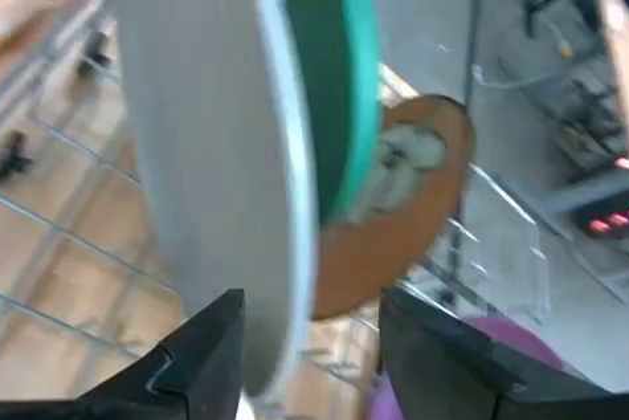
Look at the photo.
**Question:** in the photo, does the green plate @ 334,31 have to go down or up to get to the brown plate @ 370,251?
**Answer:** Down

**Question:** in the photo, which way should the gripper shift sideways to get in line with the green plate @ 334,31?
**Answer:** Right

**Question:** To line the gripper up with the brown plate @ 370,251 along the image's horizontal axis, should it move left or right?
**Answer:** Right

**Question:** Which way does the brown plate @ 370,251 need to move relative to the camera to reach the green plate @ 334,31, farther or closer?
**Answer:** Closer

